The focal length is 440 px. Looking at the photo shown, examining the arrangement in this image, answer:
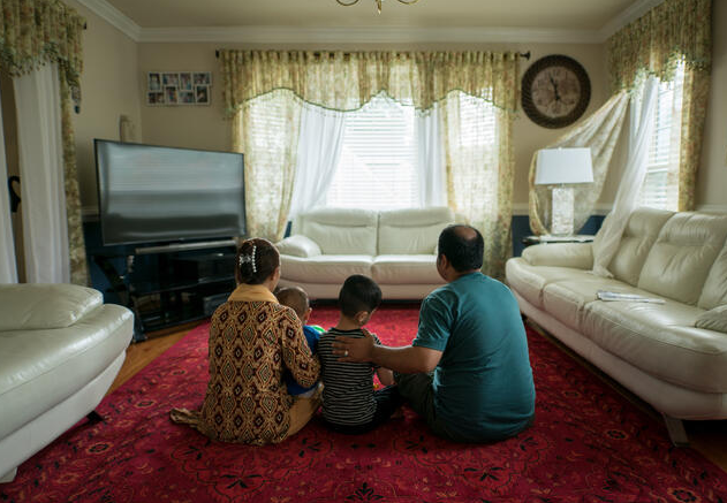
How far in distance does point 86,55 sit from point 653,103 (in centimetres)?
469

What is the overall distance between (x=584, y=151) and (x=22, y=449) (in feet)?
13.6

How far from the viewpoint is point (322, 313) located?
12.6 feet

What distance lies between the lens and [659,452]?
1629mm

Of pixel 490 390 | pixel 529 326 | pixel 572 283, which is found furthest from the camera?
pixel 529 326

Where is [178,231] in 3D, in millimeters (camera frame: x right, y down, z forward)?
(-1561, -165, 3741)

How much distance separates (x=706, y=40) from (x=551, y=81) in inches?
60.2

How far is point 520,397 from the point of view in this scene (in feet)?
5.34

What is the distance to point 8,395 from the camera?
1.29 metres

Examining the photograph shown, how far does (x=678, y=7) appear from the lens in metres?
3.35

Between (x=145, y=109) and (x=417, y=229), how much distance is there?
3.06 m

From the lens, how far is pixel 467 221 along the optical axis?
4.61 m

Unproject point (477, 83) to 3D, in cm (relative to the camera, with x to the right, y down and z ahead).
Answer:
(115, -170, 450)

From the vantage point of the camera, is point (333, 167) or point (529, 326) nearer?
point (529, 326)

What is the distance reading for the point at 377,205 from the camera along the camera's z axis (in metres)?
4.85

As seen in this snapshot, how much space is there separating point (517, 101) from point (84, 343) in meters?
4.36

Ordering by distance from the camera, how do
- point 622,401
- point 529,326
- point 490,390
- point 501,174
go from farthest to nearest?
point 501,174
point 529,326
point 622,401
point 490,390

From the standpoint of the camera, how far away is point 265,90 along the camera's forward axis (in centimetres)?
450

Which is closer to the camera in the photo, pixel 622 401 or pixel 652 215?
pixel 622 401

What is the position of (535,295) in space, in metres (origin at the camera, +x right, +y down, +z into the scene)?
(1.12, 0.29, 2.90)

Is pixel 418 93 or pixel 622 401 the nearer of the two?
pixel 622 401

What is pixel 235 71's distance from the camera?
4.47m

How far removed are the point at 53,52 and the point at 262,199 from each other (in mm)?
2074
